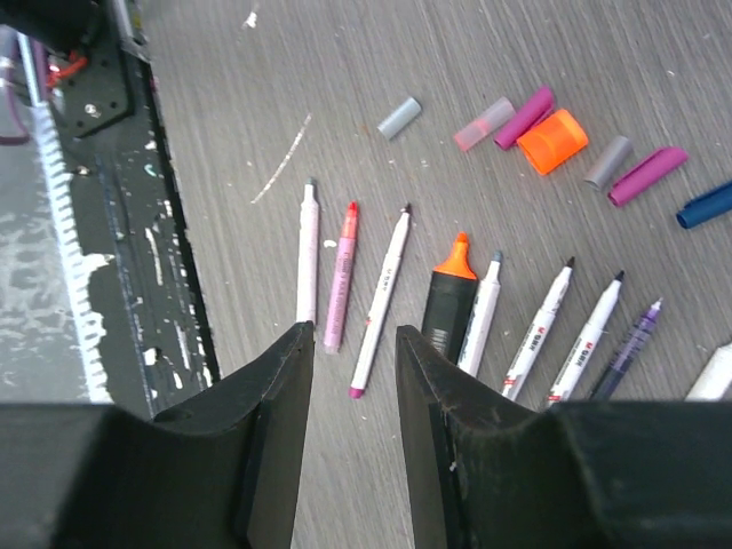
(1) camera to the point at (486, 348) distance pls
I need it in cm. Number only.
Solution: 28.4
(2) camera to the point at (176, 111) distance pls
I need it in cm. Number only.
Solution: 36.9
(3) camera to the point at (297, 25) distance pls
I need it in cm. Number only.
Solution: 33.3
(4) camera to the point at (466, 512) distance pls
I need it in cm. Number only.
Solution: 6.1
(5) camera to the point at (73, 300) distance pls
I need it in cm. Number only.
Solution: 39.8
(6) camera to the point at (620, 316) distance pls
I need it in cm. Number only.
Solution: 25.9
